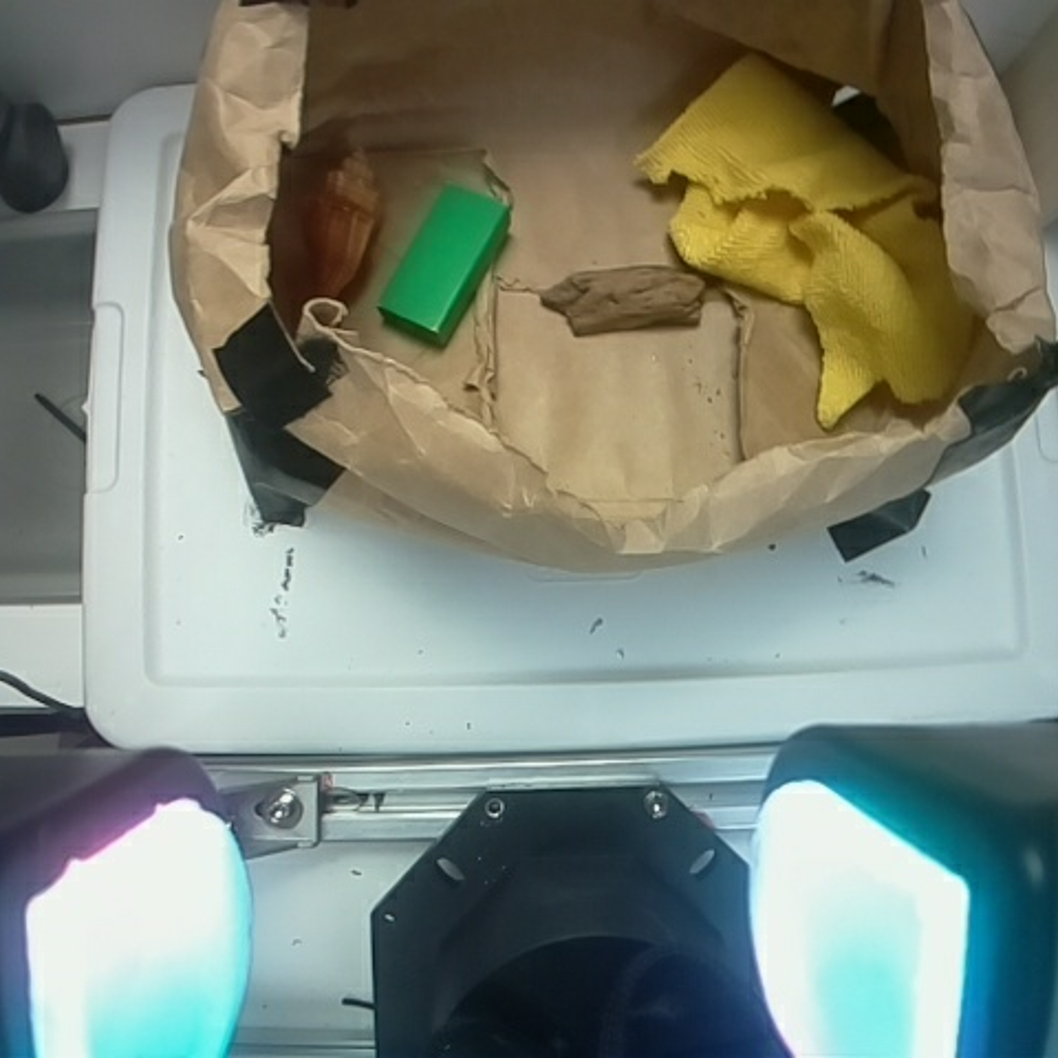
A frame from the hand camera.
Operator: How wide does the green block measure?
Options: 0.7 cm | 0.3 cm | 3.1 cm | 1.5 cm
Robot: 3.1 cm
Operator: Give me the range from the camera to the green block.
Options: 132.6 cm | 61.5 cm | 28.5 cm
Robot: 28.5 cm
Operator: Roughly how long would you say the green block is?
Options: 6.5 cm | 9.6 cm
Robot: 6.5 cm
